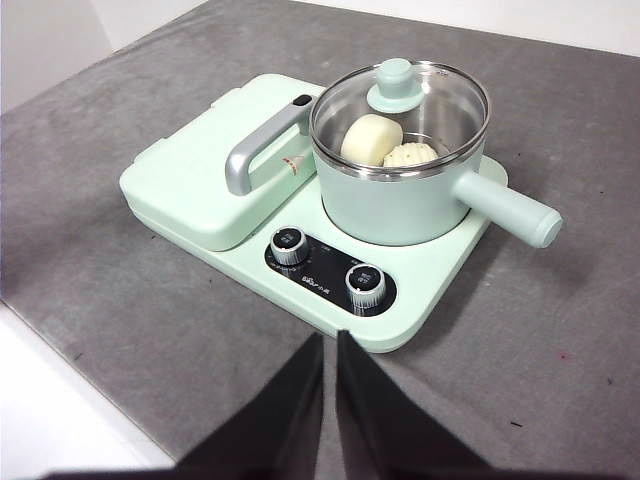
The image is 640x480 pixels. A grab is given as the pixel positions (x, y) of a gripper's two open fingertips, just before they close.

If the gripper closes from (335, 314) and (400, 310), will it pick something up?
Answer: No

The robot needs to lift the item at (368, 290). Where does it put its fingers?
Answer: [[335, 292], [397, 286]]

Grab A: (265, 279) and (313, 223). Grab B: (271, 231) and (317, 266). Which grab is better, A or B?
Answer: B

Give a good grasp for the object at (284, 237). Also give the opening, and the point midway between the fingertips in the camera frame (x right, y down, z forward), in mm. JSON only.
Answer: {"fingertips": [[277, 223], [305, 280]], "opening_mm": 78, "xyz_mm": [-35, 11, 420]}

